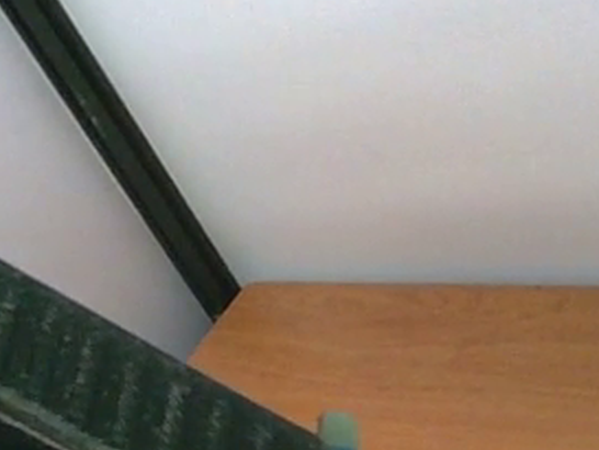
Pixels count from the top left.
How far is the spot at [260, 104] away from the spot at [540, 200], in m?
0.207 meters
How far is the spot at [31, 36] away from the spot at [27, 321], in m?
0.622 meters
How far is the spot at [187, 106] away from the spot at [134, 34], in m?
0.064 meters
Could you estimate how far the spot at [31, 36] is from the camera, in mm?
649 millimeters
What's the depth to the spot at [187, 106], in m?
0.662 meters
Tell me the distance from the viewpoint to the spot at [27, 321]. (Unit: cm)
7.0 centimeters
